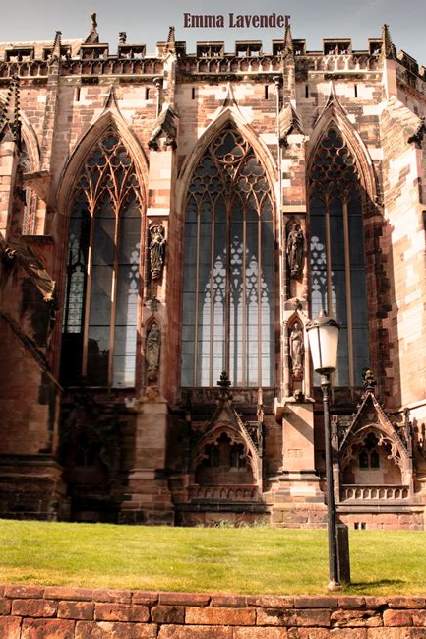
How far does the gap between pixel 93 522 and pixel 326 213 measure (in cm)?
1100

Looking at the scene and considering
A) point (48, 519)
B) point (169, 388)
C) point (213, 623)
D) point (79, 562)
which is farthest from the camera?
point (169, 388)

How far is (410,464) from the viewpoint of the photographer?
19.0 meters

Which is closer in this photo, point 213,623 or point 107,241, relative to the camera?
point 213,623

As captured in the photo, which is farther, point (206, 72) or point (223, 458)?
point (206, 72)

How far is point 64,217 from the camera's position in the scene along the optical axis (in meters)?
23.2

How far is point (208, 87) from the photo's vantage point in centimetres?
2443

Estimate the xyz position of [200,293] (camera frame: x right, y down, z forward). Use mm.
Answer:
(-371, -742, 22455)

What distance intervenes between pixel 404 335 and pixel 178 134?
9.20 m

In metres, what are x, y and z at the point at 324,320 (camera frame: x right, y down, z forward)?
(1.45, 0.01, 10.10)

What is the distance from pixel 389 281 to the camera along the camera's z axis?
21798 millimetres

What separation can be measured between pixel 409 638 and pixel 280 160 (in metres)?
16.0

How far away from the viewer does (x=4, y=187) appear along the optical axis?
19.8m

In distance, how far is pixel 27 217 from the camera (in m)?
23.3

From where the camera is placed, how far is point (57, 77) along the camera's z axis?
24583 mm

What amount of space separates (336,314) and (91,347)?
7.09 metres

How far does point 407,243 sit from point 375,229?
1484mm

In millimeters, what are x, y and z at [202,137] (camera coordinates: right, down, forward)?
(-332, -5585, 23755)

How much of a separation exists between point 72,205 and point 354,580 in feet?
54.3

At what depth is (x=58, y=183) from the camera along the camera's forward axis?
77.2ft

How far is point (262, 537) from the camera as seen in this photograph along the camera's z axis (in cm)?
1385

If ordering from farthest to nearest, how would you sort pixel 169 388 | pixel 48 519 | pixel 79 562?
pixel 169 388
pixel 48 519
pixel 79 562
